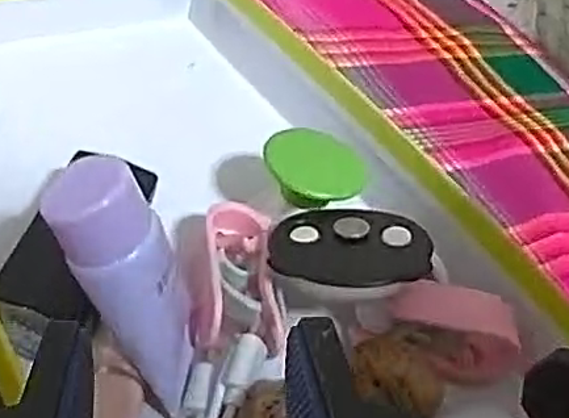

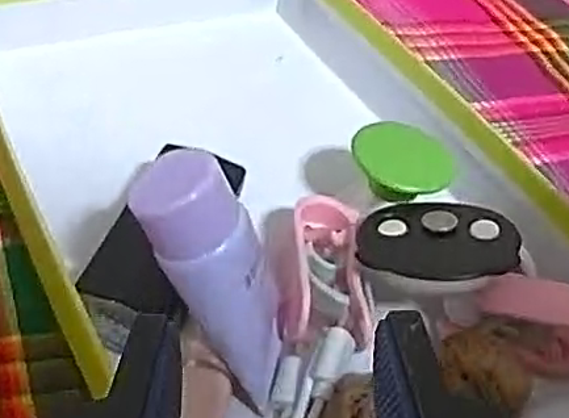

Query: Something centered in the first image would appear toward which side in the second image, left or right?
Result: Right.
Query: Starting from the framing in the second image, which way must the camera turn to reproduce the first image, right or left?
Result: Right.
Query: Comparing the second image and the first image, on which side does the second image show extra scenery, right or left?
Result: Left.
